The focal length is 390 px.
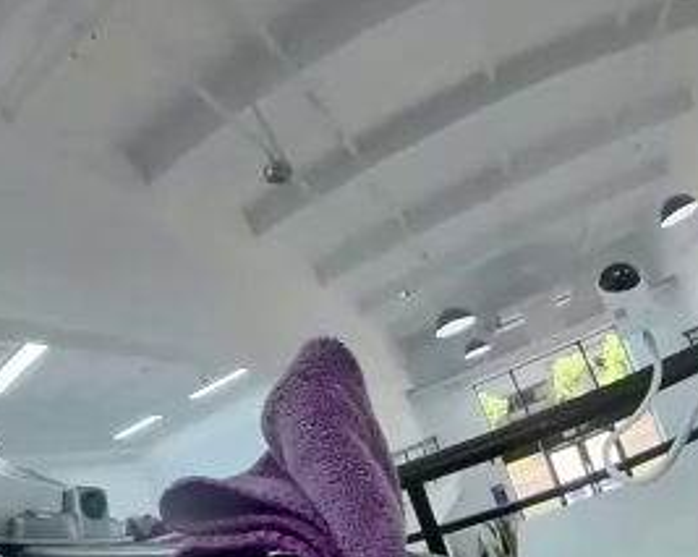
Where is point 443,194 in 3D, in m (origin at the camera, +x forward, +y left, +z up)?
(5.501, -1.296, 1.188)

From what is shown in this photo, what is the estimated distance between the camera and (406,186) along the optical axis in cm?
509.6

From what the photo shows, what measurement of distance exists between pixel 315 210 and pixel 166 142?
206.8cm

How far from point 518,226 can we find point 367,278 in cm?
269.1

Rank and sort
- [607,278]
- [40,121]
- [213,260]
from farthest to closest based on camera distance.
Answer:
[213,260] → [40,121] → [607,278]

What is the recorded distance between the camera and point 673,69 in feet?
13.48

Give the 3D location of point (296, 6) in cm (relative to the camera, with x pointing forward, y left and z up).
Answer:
(261.7, 36.6, 192.6)

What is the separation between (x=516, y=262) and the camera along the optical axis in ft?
23.85

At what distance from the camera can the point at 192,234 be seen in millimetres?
3772

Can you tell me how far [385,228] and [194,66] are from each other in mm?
3539

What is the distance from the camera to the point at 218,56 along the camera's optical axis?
271.6 centimetres

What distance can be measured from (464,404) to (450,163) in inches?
202.72

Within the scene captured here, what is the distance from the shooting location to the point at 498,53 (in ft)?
11.93

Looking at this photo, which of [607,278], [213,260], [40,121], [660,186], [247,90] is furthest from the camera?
[660,186]

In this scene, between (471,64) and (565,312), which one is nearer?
(471,64)

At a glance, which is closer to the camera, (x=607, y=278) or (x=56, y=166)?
(x=607, y=278)

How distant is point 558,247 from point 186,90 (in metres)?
6.76

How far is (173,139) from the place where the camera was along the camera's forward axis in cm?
316.0

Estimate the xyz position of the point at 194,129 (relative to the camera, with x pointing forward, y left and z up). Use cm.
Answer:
(314.9, 124.7, 124.8)

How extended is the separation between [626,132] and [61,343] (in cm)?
679.1

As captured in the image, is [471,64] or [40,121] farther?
[471,64]

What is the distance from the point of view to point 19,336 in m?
1.88

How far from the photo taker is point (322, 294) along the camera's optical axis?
6.11 m
